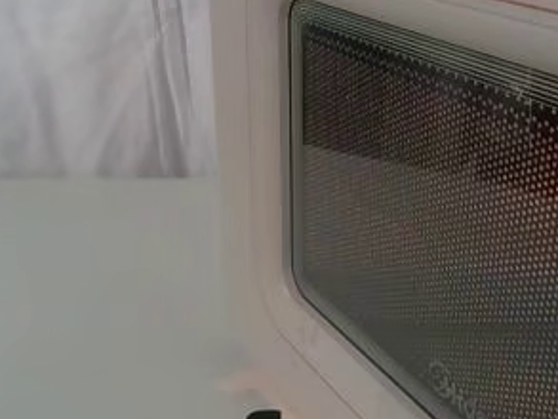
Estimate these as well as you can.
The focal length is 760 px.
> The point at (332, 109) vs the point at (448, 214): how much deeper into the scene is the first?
4.5cm.
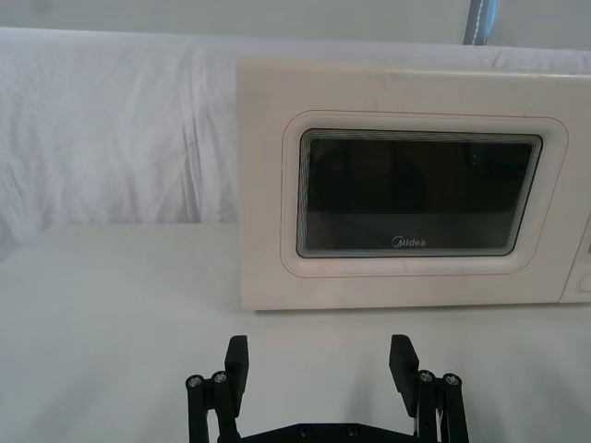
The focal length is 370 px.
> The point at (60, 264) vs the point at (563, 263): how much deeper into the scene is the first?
13.6cm.
